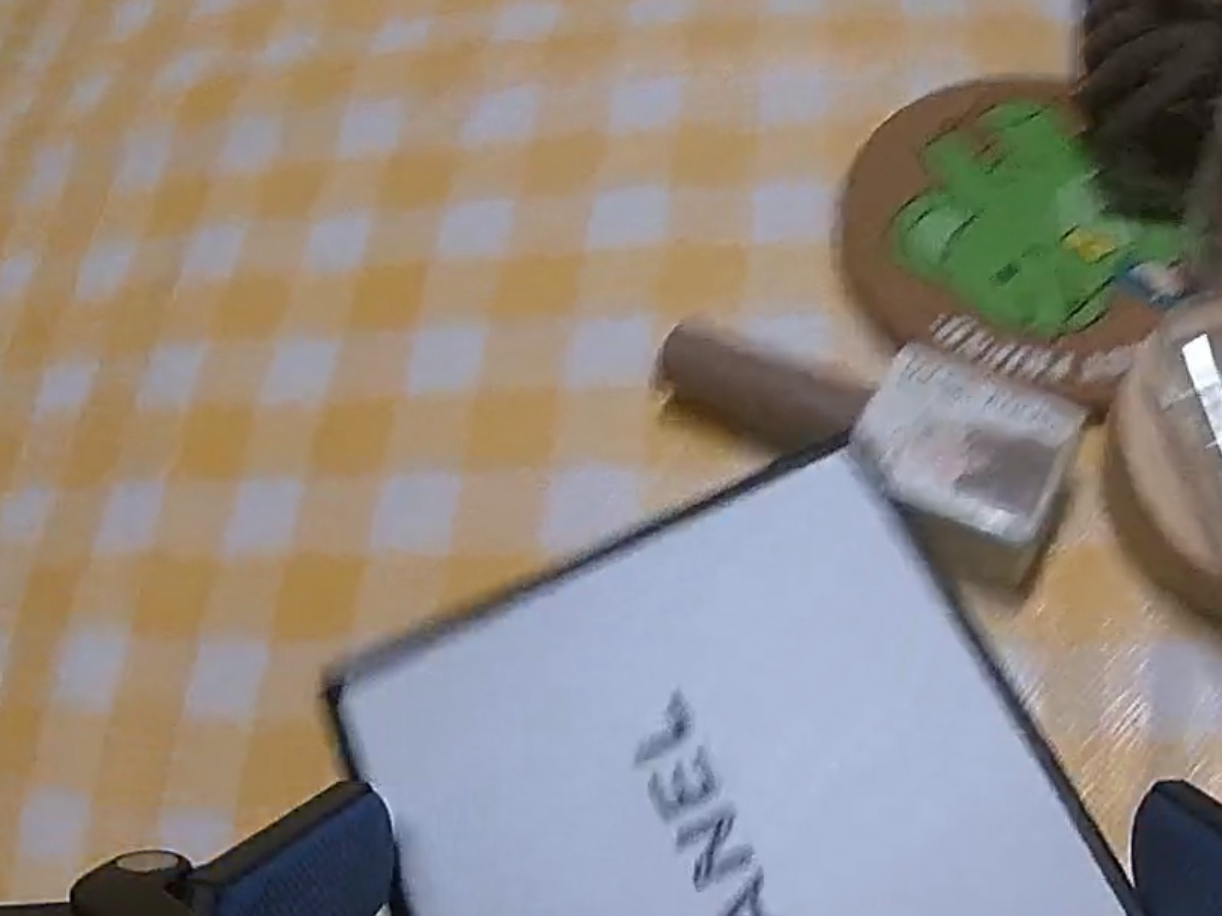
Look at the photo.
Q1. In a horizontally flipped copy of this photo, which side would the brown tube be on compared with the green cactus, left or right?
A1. right

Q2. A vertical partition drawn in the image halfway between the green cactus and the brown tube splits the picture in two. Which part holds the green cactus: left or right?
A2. right

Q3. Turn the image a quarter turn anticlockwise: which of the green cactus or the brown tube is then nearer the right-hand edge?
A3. the brown tube

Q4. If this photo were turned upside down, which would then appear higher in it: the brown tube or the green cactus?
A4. the brown tube

